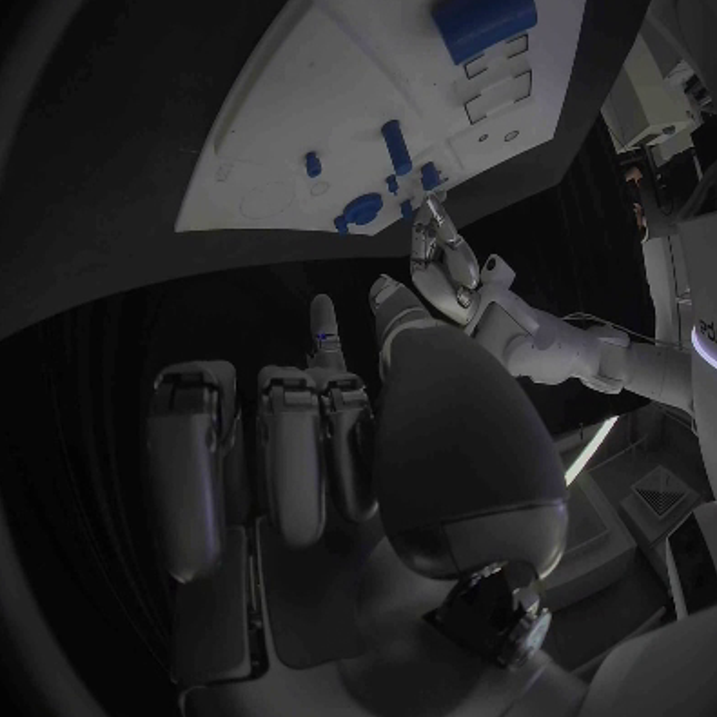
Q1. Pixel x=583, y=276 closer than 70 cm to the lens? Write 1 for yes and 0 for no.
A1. 0

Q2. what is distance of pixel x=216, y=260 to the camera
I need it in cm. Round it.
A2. 32 cm

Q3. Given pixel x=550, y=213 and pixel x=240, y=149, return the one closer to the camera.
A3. Pixel x=240, y=149

